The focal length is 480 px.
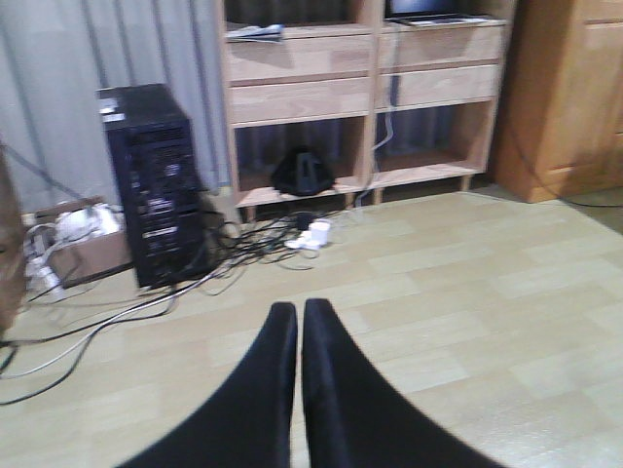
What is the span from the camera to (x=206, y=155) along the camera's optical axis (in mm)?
2276

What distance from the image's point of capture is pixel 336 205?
2.209 m

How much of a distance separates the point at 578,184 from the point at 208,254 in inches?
66.81

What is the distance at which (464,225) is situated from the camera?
2027 millimetres

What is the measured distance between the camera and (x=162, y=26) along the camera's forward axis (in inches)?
78.20

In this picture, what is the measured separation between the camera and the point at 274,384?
80 millimetres

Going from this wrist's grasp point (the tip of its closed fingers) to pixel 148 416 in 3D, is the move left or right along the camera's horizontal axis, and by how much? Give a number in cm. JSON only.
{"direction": "left", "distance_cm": 37.9}

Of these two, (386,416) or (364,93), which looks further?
(364,93)

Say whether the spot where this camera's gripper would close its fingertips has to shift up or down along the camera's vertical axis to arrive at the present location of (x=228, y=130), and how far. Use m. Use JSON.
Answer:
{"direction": "up", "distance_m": 0.352}

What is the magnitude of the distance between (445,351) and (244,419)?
1433 millimetres

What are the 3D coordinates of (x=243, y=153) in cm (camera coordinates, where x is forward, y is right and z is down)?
(228.3, -27.1, -28.6)

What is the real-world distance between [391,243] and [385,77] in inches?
25.74

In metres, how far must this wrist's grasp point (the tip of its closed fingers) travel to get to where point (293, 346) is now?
0.028

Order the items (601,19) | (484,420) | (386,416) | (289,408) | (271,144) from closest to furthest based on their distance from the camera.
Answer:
(386,416), (289,408), (484,420), (601,19), (271,144)

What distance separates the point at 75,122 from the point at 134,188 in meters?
0.737

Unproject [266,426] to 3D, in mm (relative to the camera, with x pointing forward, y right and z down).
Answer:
(67, -5, 29)

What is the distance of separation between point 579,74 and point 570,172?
0.446 meters

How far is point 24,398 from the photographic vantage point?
4.166 feet

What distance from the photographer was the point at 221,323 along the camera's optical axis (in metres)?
1.518

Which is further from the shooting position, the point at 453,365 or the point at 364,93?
the point at 364,93

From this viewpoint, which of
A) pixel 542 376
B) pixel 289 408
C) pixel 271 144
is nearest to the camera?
pixel 289 408

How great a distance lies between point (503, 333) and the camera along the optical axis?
1.449 metres

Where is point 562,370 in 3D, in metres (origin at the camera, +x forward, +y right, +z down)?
(1.315, 0.704, 0.423)

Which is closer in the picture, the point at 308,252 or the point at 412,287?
the point at 412,287

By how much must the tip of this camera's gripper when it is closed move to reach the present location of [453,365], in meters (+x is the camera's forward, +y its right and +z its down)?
(1.222, 0.420, 0.387)

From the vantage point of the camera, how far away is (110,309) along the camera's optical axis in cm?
159.0

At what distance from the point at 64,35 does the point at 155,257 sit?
971mm
